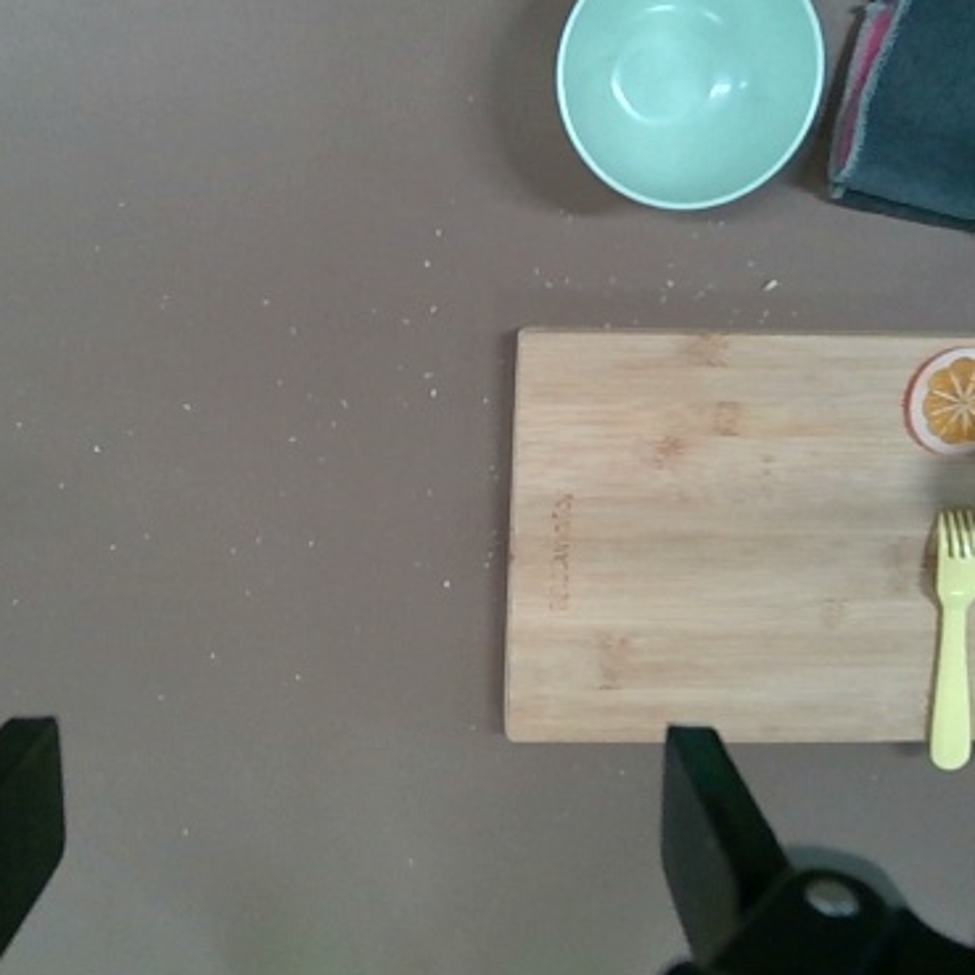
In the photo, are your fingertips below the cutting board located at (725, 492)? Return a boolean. True.
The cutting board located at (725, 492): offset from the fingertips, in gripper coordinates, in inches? Right by 6.5 inches; down by 1.8 inches; forward by 14.8 inches.
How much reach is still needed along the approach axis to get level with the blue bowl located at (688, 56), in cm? 34.5 centimeters.
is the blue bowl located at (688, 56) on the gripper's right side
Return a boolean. True
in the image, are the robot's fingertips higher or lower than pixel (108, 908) Higher.
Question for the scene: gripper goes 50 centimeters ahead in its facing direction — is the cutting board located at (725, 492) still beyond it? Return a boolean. False
